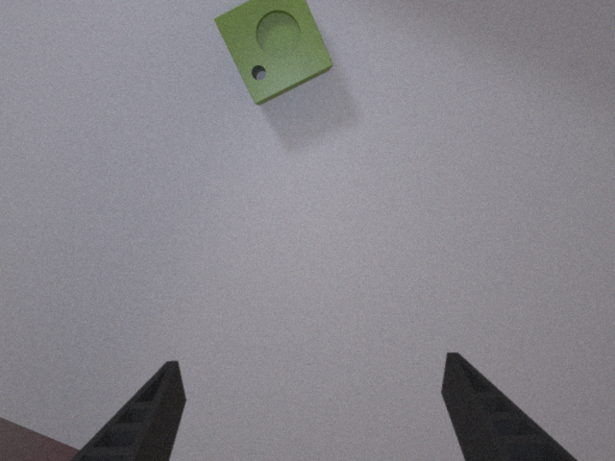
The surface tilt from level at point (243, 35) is 0°.
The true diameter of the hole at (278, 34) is 0.030 m.
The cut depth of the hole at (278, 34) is 0.008 m.
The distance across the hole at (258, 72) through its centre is 0.010 m.
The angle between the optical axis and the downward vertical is 15°.
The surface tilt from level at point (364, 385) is 0°.
